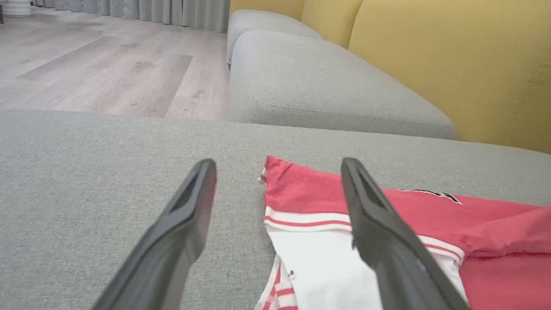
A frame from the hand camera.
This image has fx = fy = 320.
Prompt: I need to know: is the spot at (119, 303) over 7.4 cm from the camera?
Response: nope

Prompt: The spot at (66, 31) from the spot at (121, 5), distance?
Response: about 108 cm

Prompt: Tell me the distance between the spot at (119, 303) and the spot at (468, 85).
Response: about 96 cm

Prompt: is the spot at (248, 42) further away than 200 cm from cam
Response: nope

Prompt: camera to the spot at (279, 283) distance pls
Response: about 20 cm

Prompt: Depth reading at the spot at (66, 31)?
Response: about 240 cm

